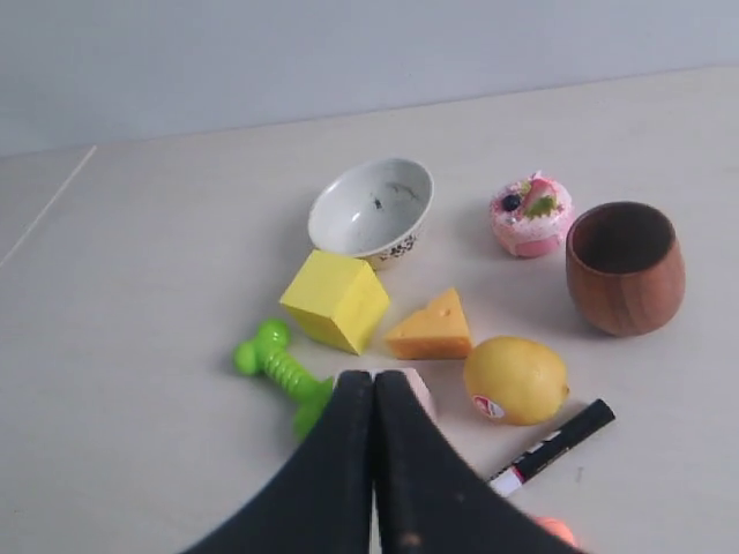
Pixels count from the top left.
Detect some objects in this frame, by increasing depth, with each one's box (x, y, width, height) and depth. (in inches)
yellow lemon: [464, 336, 105, 90]; 14.5 in
black marker: [488, 399, 127, 98]; 14.9 in
brown wooden cup: [566, 202, 119, 134]; 16.2 in
orange cheese wedge: [385, 289, 87, 71]; 17.4 in
yellow cube: [279, 249, 111, 105]; 18.2 in
pink toy cupcake: [490, 172, 84, 85]; 18.5 in
green bone toy: [233, 319, 101, 121]; 20.0 in
white bowl: [308, 158, 126, 112]; 23.6 in

